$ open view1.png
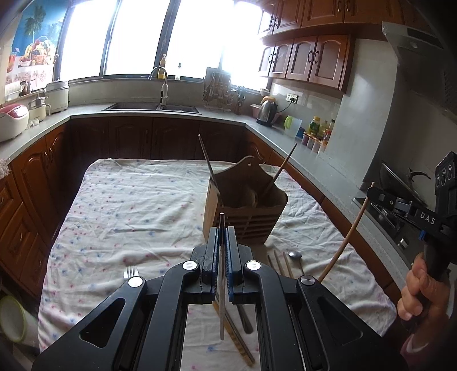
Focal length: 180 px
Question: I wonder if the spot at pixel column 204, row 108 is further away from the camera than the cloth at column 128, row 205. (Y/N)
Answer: Y

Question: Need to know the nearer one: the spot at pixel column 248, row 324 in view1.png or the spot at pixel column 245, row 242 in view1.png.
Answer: spot at pixel column 248, row 324 in view1.png

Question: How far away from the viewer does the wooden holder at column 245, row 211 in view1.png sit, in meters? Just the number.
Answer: 0.31

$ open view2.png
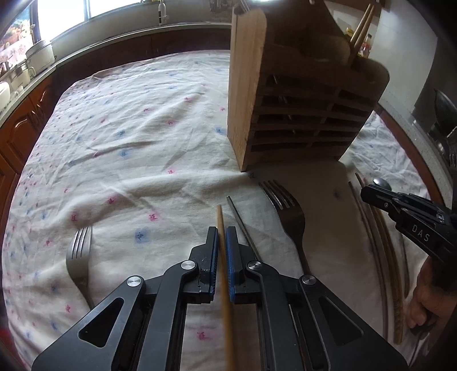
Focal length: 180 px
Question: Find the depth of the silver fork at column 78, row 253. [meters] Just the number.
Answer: 0.10

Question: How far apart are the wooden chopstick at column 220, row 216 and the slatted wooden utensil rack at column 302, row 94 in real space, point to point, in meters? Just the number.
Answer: 0.11

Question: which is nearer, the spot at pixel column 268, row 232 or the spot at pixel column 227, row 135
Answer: spot at pixel column 268, row 232

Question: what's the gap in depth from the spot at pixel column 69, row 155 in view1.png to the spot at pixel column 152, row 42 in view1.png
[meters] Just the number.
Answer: 0.28

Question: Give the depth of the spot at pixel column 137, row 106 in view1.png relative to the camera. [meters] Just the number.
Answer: 1.37

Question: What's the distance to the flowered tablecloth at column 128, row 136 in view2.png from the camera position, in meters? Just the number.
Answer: 0.18

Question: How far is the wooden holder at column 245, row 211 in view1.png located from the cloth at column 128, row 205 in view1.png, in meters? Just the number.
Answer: 0.29

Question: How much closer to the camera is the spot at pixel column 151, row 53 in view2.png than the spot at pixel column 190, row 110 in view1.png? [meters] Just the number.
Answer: 0.58

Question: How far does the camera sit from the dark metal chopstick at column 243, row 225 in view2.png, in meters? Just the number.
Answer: 0.14

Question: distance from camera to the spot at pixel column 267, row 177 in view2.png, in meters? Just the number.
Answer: 0.16

